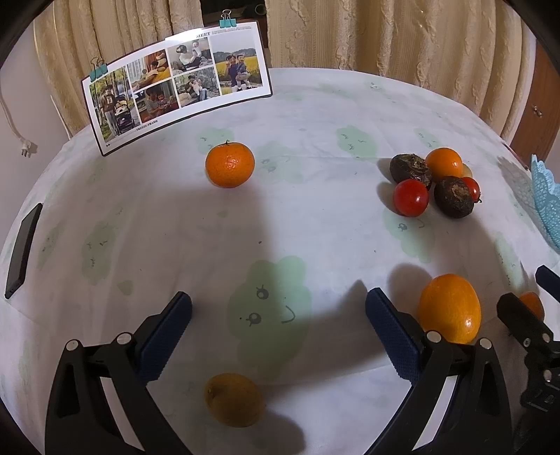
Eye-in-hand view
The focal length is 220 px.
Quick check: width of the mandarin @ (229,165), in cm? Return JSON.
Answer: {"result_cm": 4.0}
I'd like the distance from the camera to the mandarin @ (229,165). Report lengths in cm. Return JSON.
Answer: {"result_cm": 15.0}
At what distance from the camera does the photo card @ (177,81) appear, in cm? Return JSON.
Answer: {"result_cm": 23.3}
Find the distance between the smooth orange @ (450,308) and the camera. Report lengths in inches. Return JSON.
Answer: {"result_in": 3.1}
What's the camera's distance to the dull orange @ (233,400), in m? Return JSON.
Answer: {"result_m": 0.067}
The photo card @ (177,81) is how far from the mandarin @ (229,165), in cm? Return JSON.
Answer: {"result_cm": 22.1}
